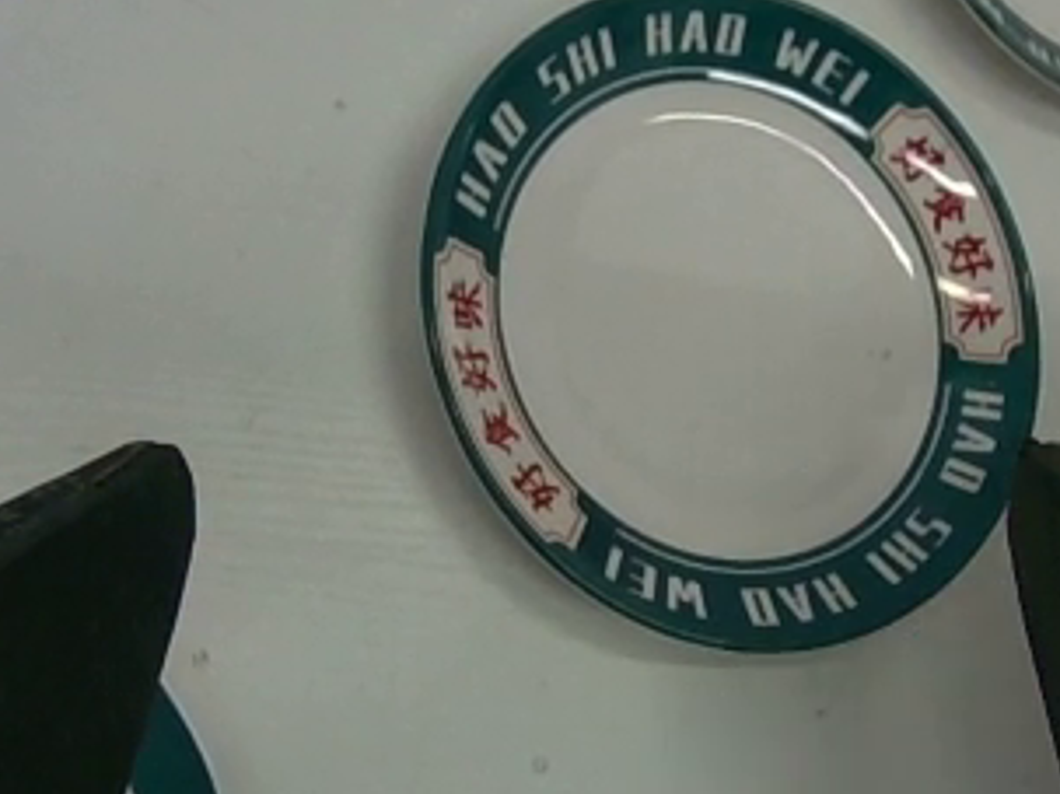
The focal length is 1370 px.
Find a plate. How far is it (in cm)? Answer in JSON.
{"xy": [729, 313], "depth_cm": 40.8}
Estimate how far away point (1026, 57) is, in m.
0.47
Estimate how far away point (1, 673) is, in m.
0.11
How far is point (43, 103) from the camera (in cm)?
34.7
